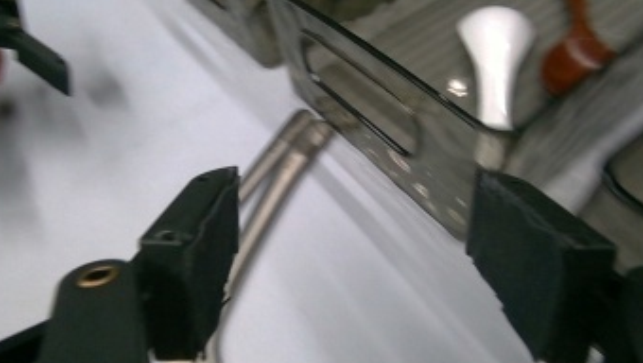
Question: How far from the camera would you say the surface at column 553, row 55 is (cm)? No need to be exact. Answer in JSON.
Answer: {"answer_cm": 23}

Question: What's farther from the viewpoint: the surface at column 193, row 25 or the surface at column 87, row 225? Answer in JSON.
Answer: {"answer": "surface at column 193, row 25"}

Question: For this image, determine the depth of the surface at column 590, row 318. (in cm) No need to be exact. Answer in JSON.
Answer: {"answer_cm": 7}

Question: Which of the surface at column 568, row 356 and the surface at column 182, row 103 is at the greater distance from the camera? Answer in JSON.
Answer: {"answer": "surface at column 182, row 103"}

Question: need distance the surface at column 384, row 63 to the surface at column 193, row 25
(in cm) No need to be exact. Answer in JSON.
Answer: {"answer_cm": 24}

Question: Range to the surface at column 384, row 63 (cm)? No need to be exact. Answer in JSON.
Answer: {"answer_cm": 15}

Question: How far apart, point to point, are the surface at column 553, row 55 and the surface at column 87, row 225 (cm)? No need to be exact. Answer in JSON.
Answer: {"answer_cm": 28}

